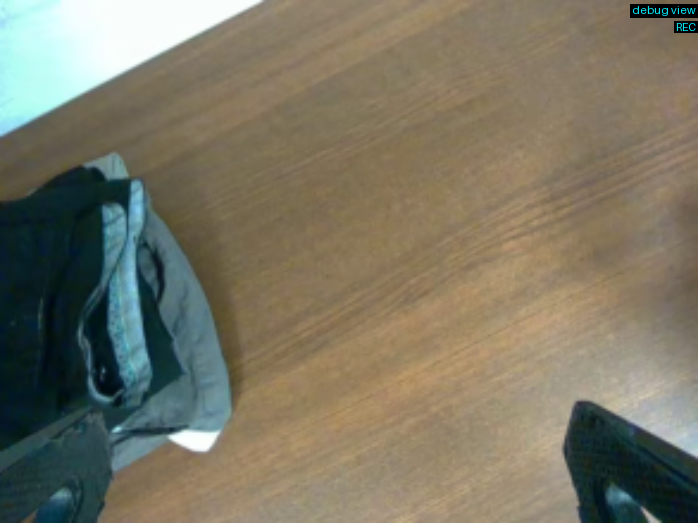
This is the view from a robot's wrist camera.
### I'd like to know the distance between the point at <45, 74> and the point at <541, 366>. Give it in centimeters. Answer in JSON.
{"estimate_cm": 63.5}

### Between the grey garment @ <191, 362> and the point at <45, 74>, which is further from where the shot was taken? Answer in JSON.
{"estimate": "point at <45, 74>"}

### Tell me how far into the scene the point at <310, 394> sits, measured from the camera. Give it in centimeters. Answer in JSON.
{"estimate_cm": 45.0}

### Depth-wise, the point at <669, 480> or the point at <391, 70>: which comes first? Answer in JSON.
{"estimate": "point at <669, 480>"}

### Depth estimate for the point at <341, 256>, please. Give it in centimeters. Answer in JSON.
{"estimate_cm": 48.4}

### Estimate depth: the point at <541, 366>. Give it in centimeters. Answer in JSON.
{"estimate_cm": 43.1}

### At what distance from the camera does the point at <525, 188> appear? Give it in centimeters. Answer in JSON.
{"estimate_cm": 47.9}

